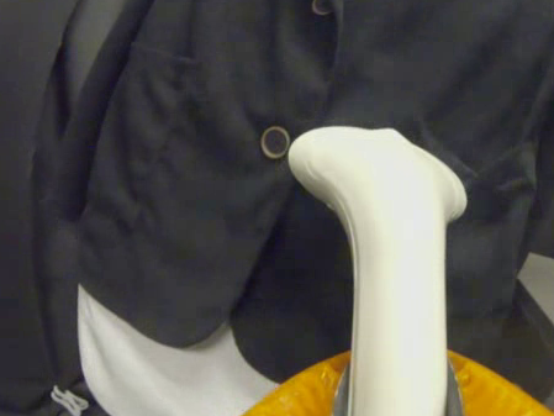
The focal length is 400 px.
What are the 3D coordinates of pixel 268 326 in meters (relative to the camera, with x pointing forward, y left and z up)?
(0.277, 0.010, -0.095)

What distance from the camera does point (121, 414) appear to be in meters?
0.31

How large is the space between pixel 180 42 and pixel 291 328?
25.6cm

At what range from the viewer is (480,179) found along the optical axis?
0.787 feet

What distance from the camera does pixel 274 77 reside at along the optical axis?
273 mm

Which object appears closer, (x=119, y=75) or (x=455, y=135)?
(x=455, y=135)

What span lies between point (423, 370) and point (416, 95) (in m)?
0.21

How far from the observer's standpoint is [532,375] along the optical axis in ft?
0.67

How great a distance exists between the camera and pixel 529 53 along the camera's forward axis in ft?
0.77

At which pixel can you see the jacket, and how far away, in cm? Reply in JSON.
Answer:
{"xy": [295, 116], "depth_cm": 26.7}

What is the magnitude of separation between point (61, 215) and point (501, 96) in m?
0.39

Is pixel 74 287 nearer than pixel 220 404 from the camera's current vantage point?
No

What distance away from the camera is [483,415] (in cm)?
8.4

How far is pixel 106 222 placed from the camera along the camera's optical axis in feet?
1.00

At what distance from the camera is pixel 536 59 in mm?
234

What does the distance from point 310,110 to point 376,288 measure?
17.7cm

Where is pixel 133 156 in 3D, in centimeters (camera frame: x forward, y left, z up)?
(29.9, 11.3, 4.4)

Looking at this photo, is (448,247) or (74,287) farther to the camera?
(74,287)

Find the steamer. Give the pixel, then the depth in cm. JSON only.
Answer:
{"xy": [391, 338], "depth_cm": 11.0}
